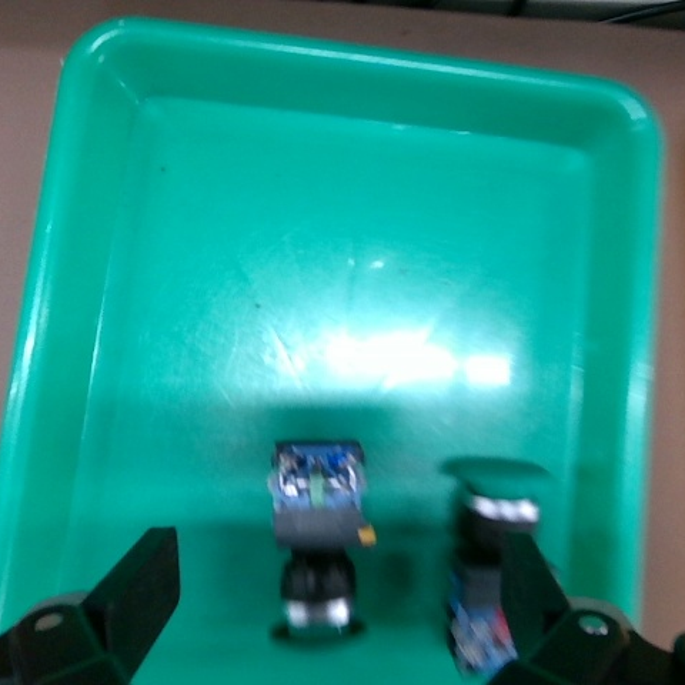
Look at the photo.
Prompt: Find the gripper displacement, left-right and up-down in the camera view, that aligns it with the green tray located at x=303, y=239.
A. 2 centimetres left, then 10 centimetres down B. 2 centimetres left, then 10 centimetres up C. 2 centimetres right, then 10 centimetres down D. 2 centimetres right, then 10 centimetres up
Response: B

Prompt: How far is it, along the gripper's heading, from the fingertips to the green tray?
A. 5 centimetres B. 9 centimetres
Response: B

